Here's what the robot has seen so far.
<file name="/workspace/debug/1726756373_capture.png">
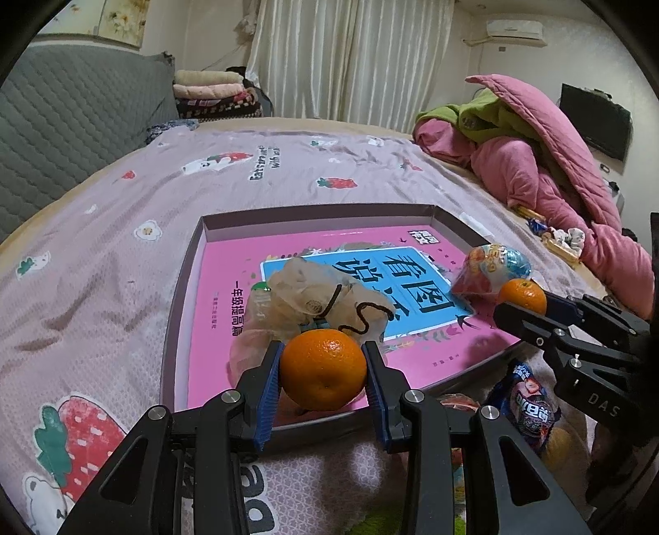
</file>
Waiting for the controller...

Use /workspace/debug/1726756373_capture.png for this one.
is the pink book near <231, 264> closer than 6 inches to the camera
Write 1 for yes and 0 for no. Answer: 0
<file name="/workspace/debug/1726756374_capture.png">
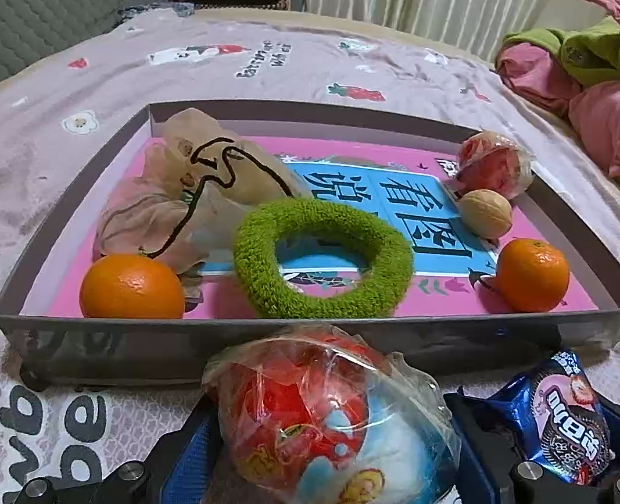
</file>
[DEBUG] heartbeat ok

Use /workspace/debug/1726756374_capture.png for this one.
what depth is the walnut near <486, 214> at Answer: 7.4 inches.
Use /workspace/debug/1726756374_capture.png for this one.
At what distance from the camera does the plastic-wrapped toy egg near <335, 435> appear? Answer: 2.8 inches.
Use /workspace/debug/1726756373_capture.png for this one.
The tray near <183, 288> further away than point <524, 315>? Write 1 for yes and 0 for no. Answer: 1
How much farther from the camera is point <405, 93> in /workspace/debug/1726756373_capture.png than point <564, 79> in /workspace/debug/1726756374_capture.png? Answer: 59.7 inches.
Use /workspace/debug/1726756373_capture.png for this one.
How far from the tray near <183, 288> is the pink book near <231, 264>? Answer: 2.6 inches.
